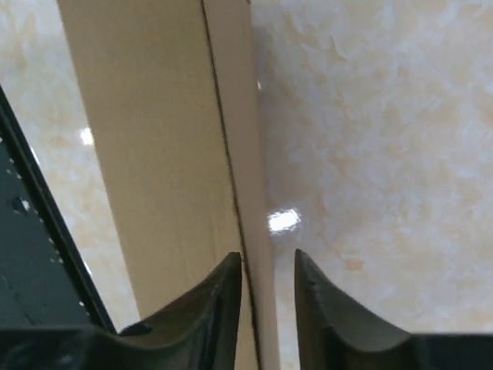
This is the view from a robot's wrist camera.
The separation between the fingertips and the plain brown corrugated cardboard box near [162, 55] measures 4 inches.
